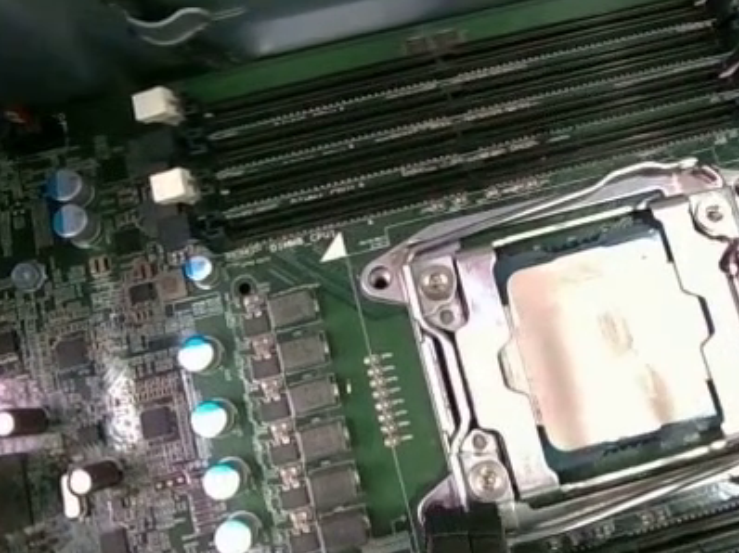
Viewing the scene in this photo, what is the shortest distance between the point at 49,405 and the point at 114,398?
1.5cm

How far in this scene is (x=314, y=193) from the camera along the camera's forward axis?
18.2 cm

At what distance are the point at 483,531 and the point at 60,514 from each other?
0.321 ft

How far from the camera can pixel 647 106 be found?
0.593 feet

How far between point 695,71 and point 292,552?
5.99 inches

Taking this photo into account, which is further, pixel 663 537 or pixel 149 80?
pixel 149 80

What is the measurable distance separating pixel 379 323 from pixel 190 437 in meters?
0.051

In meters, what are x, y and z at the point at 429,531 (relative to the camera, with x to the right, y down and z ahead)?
(0.012, 0.050, 0.145)

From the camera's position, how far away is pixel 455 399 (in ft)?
0.559

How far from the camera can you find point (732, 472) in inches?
6.56

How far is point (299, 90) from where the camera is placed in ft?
0.604

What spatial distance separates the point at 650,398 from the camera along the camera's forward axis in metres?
0.164

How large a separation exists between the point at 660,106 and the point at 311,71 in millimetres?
89

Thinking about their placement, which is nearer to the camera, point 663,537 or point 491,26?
point 663,537

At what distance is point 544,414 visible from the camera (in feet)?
0.541

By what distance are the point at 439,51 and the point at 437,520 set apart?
113mm

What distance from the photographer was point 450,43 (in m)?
0.186

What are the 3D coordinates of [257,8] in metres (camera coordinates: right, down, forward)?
(-0.026, -0.064, 0.175)

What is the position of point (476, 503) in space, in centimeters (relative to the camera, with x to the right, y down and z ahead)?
(2.3, 4.8, 15.6)

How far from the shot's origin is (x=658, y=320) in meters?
0.166
